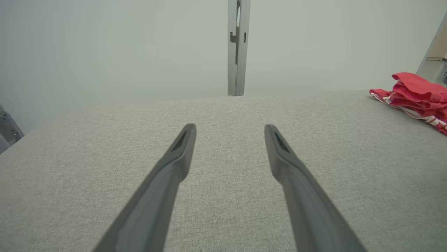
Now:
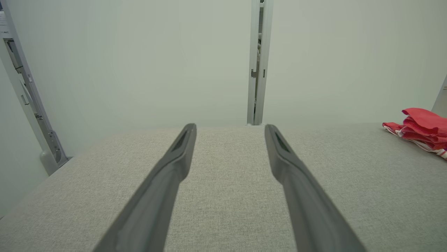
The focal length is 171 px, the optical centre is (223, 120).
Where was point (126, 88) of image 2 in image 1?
[83, 58]
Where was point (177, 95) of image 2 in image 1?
[146, 64]
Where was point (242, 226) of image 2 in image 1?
[211, 217]
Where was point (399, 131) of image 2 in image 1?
[387, 98]
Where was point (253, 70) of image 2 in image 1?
[232, 33]
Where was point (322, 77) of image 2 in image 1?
[308, 42]
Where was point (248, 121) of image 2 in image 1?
[228, 91]
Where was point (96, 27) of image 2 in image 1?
out of view
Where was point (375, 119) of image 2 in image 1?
[360, 85]
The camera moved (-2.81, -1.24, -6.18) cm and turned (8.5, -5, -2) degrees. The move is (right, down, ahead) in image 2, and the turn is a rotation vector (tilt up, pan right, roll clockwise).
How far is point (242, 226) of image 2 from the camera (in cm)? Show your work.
Same point in image 1: (211, 217)
Lens distortion: small
With the camera's turn undone = (211, 217) rotated by (-8.5, 5, 2) degrees = (221, 253)
Shift in y = 253 - 226 = 27 px
Pixels from centre = 253 - 120 = 133 px
Depth = (focal length · move down - pixels from centre · move ahead) / shift = (171 · (-1.24) - 133 · (-6.18)) / 27 = (-212.04 - (-821.94)) / 27 = 609.9 / 27 = 22.6 cm
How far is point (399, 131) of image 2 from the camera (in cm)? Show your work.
Same point in image 1: (387, 98)
Lens distortion: too large to triangulate
Depth by eye ≈ 43.9 cm
